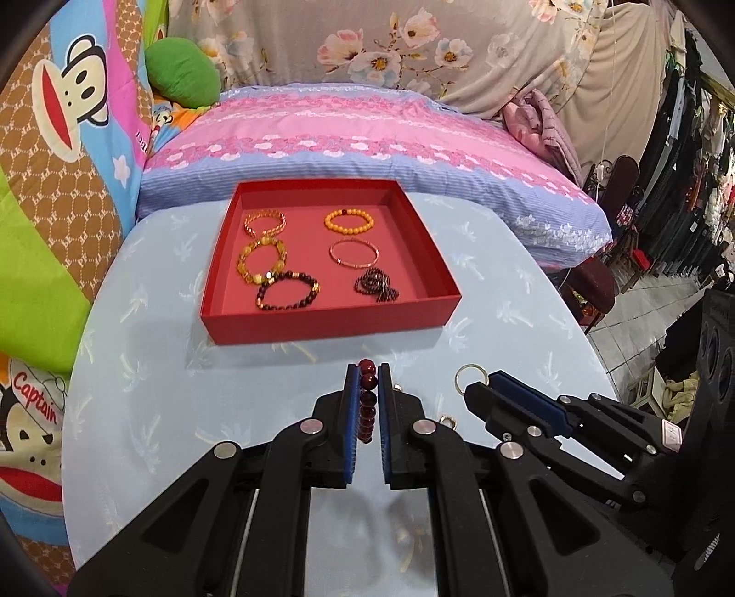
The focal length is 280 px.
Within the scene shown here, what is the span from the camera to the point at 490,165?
0.619m

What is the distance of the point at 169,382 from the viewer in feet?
0.698

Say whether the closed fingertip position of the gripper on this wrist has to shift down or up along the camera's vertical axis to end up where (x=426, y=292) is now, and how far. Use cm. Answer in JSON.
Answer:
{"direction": "up", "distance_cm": 4.1}

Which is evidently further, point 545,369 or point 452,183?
point 452,183

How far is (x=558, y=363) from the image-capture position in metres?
0.288

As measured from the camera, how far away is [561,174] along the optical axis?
81.9 centimetres

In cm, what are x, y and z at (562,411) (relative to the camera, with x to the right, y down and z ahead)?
(9.8, 5.7, 11.0)

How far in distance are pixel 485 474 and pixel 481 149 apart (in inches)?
33.97

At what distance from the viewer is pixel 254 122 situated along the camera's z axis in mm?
583

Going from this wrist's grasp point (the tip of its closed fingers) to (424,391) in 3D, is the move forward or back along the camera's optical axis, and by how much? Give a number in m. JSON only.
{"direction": "forward", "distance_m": 0.121}

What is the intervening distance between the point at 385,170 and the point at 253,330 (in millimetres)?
390

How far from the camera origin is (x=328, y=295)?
1.006 feet

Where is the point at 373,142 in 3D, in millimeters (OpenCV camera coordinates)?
(13, -348, 563)

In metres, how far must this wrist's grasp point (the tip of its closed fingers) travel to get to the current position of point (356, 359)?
0.136

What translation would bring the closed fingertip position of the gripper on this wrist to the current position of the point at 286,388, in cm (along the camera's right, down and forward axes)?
(-7.2, 4.5, 10.4)

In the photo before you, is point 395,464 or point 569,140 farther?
point 569,140

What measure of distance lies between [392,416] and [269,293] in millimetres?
247

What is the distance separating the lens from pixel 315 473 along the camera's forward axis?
6.7cm

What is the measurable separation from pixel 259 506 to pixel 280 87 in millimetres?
1261

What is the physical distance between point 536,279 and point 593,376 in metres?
0.176

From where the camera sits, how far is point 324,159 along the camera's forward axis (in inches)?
18.27

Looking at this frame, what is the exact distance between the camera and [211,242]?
0.339 m

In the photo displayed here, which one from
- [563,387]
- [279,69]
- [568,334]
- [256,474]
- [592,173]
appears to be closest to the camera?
[256,474]

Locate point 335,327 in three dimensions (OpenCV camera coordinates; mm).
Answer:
(-30, 27, 259)

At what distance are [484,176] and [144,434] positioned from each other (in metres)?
0.713

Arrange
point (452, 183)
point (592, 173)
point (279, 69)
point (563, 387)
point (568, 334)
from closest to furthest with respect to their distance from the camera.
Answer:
1. point (563, 387)
2. point (568, 334)
3. point (452, 183)
4. point (279, 69)
5. point (592, 173)

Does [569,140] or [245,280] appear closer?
[245,280]
